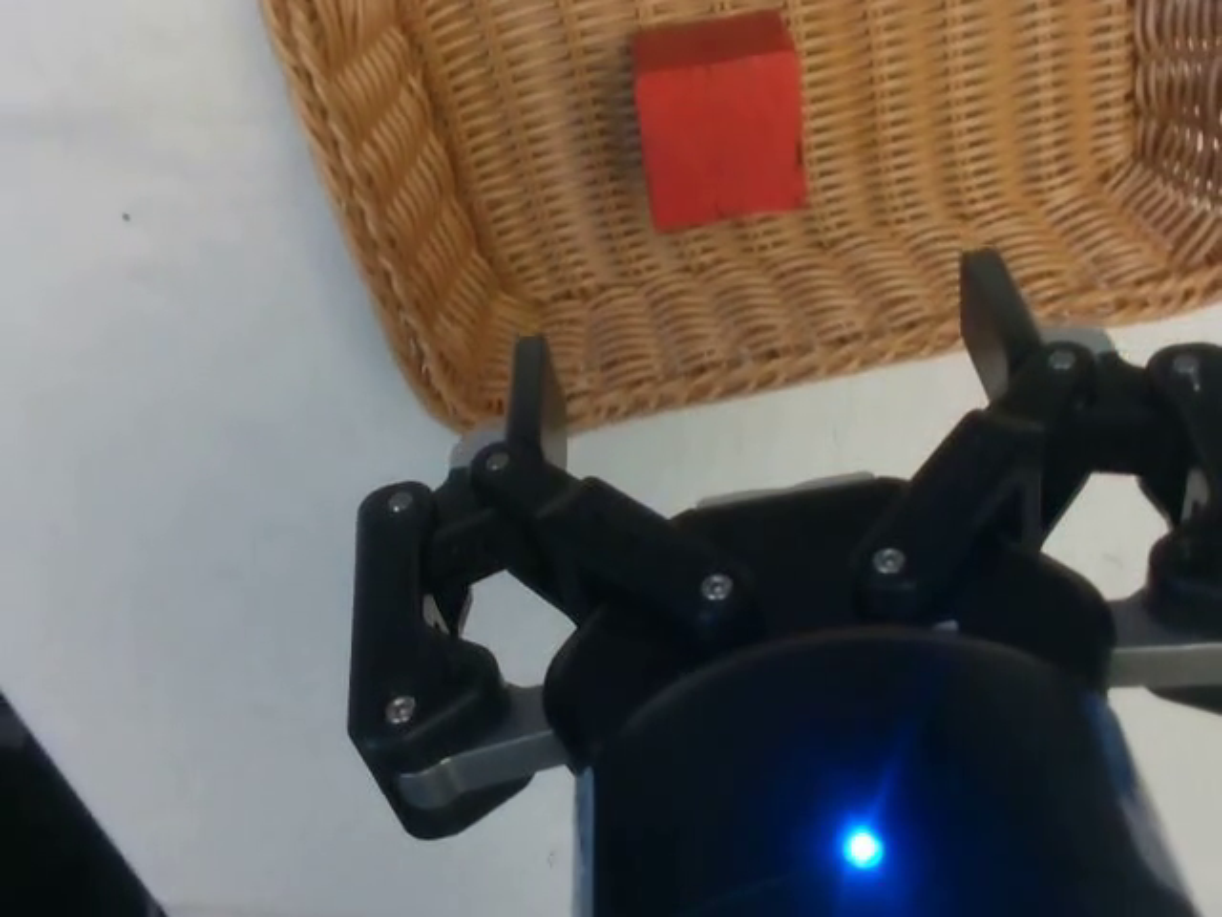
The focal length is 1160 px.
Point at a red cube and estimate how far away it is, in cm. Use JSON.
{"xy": [720, 119], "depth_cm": 35.6}
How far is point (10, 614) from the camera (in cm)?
55.0
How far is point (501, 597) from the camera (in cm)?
54.8
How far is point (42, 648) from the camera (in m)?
0.563
